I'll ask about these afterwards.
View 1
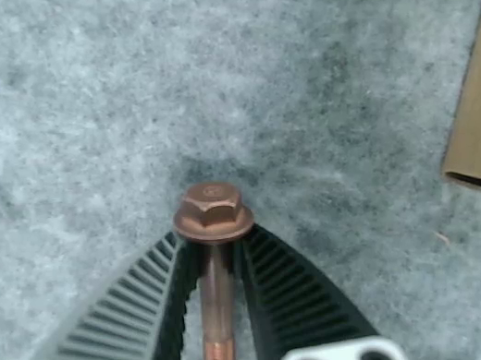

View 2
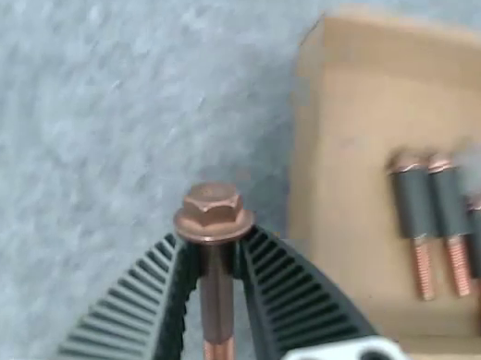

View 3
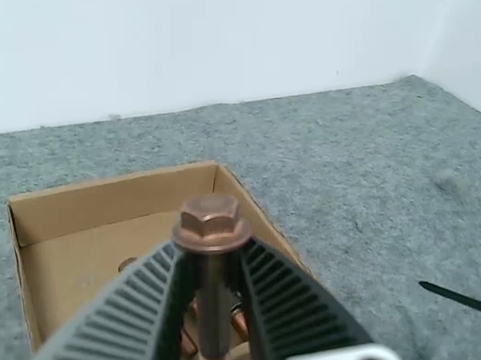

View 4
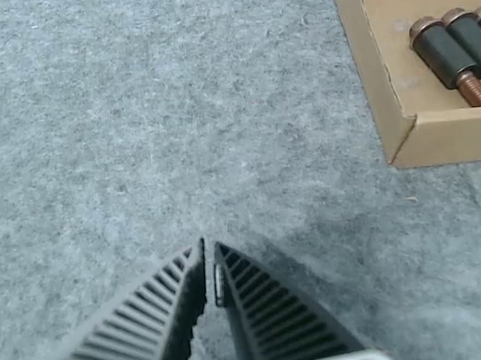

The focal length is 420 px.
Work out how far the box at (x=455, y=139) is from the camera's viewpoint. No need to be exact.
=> It's roughly 19 cm from the lens.
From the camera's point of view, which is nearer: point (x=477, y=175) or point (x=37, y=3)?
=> I'd say point (x=477, y=175).
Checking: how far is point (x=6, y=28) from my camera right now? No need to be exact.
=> 29 cm, roughly.
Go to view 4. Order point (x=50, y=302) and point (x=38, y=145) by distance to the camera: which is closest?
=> Pretty sure it's point (x=50, y=302).
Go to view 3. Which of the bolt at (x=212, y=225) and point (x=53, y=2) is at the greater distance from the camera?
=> Point (x=53, y=2), I'd say.
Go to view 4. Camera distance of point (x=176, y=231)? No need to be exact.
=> Somewhere near 20 cm.
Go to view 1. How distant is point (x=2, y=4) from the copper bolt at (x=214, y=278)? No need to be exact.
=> About 10 cm, straight-line.
